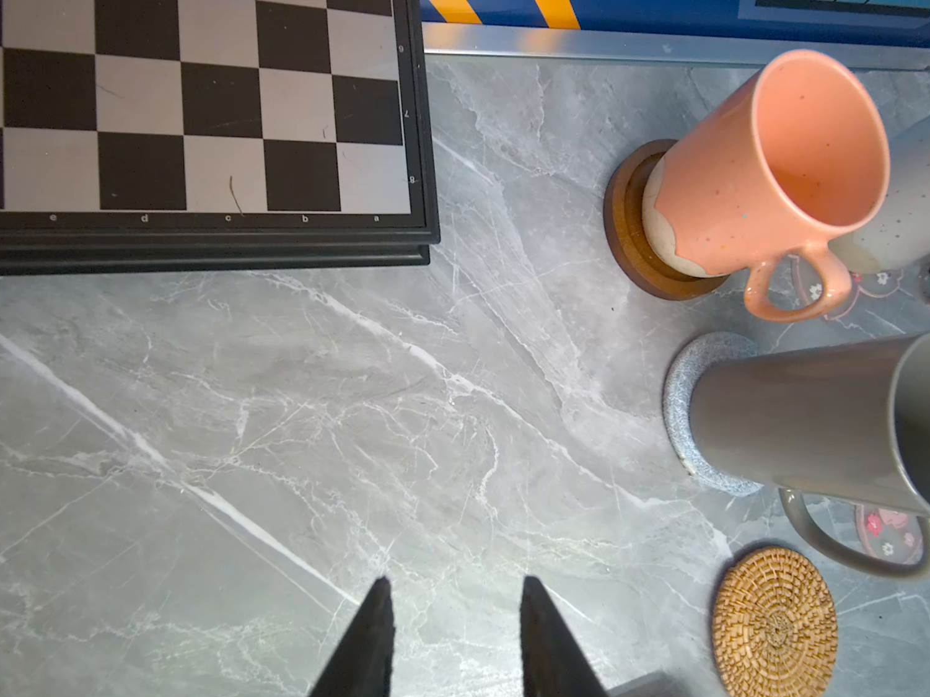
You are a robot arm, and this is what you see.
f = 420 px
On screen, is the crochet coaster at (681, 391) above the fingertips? Yes.
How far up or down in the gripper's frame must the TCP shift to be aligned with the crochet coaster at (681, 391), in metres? 0.058 m down.
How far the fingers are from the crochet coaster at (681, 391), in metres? 0.253 m.
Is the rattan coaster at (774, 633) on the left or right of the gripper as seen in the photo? Right.
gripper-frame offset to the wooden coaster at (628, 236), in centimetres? 12.1 cm to the right, 3.3 cm up, 22.9 cm forward.
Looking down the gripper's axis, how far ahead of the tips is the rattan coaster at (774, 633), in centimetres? 11.6 cm.
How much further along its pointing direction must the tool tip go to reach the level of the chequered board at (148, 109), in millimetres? 170 mm.
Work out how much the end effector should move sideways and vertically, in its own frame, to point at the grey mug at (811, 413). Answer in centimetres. 18.1 cm to the right, 2.7 cm down.
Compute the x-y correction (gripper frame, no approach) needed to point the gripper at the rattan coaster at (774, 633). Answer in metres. 0.223 m to the right, 0.198 m down.
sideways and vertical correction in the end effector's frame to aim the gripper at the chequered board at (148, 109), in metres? 0.145 m to the left, 0.100 m up.
